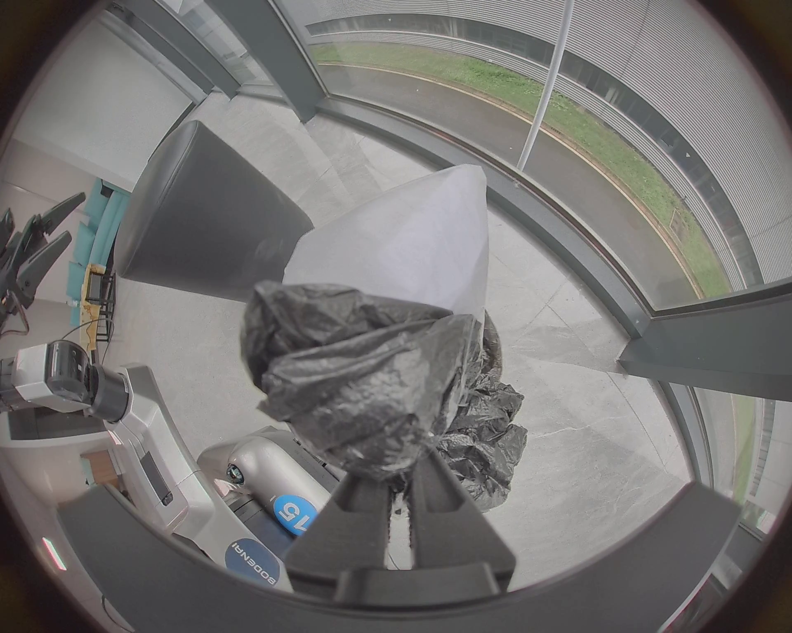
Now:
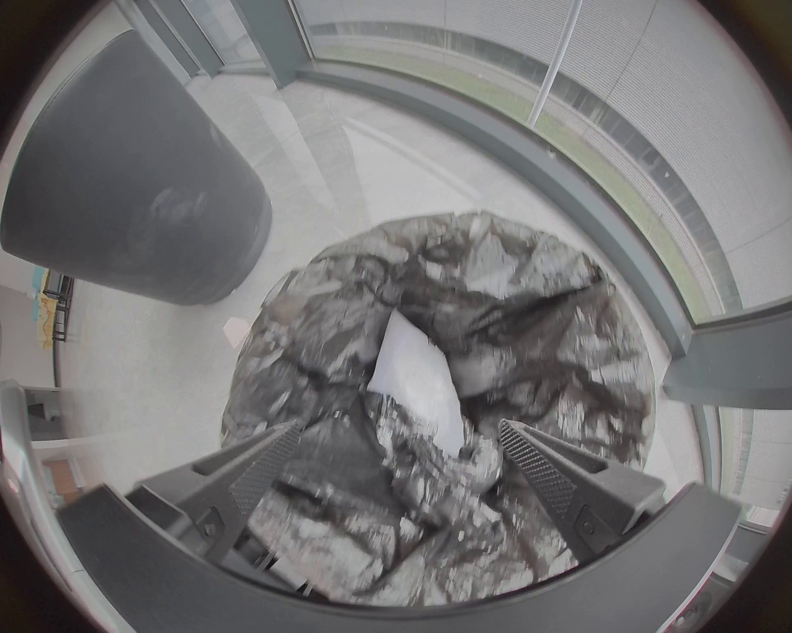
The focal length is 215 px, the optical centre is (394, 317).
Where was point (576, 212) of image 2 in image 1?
[534, 228]
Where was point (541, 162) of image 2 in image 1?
[507, 192]
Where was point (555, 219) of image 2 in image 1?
[518, 234]
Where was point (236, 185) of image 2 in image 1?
[299, 228]
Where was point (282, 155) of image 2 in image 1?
[319, 192]
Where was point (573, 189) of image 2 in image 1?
[532, 210]
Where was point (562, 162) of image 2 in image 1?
[526, 188]
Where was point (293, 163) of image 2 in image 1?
[329, 200]
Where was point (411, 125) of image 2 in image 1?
[413, 164]
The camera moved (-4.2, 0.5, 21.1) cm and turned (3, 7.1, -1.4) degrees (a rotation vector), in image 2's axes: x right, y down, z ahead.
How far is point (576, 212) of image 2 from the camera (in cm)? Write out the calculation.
In image 1: (534, 228)
Lens distortion: too large to triangulate
Depth ≈ 30.7 cm
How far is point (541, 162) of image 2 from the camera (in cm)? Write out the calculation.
In image 1: (507, 192)
Lens distortion: too large to triangulate
Depth ≈ 30.2 cm
